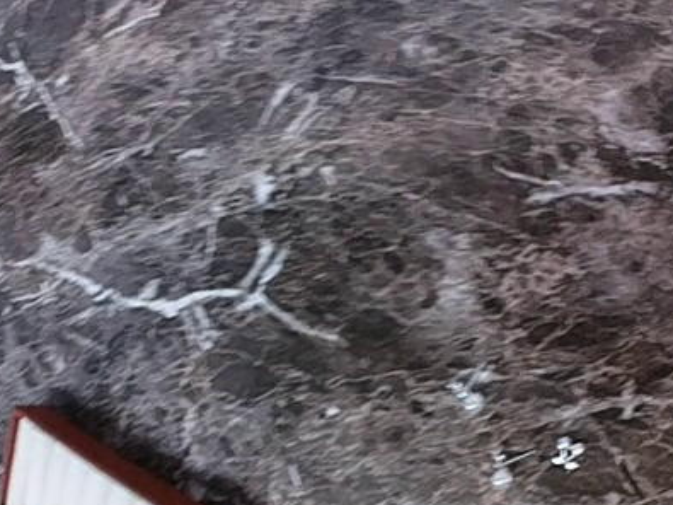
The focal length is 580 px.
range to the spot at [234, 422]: 24 centimeters.
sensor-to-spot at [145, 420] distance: 26 centimeters.
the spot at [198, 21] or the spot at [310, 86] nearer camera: The spot at [310, 86].
